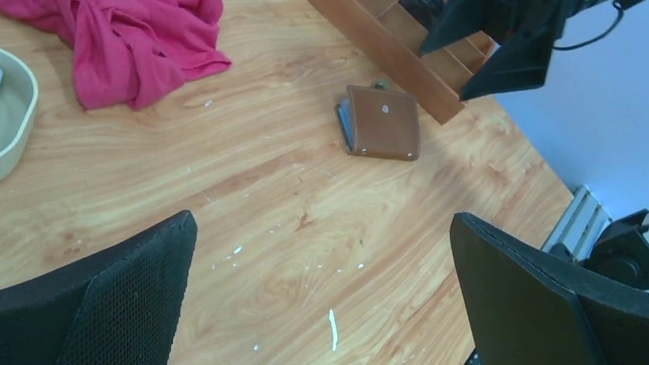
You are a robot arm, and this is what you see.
How far is the card holder located at <378, 113> beyond where the jaws currently end, along the gripper axis? Tell me briefly. -> 12 inches in the pointing direction.
Where is the card holder located at <378, 113> left-right relative to the gripper fingers, and how far? Tell me briefly. -> I'd say 2 inches to the right.
